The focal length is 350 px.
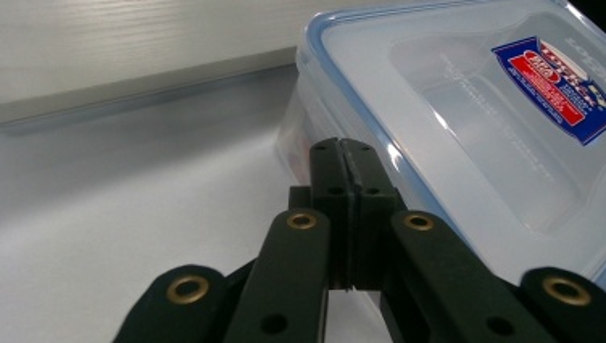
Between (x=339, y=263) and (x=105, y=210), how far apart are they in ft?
0.316

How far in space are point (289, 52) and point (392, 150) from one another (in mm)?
126

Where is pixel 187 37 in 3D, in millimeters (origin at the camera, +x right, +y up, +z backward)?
(-56, 65, -173)

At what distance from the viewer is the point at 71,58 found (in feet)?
0.487

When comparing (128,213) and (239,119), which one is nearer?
(128,213)

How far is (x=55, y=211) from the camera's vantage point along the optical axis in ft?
0.421

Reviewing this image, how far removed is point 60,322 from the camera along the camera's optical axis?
112mm

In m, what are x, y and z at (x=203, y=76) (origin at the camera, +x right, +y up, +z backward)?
(-0.047, 0.045, -0.170)

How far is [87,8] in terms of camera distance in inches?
6.51

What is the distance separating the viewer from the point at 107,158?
0.145 metres

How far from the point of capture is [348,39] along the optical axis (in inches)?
4.72

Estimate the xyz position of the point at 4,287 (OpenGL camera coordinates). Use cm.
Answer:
(-9.4, -3.7, -11.2)

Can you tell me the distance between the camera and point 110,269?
123mm

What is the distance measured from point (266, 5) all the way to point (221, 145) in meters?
0.096

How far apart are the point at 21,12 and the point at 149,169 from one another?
0.088 meters

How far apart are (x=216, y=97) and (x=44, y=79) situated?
0.069m

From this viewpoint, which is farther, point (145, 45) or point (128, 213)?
point (145, 45)

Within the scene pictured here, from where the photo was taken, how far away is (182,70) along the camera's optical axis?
0.162 metres

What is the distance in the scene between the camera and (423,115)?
10.9 cm

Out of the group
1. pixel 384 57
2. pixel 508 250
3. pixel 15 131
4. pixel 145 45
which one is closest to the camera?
pixel 508 250

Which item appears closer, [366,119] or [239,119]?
[366,119]

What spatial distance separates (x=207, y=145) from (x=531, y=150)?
0.425ft

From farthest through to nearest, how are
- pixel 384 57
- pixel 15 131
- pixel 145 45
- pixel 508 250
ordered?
1. pixel 145 45
2. pixel 15 131
3. pixel 384 57
4. pixel 508 250
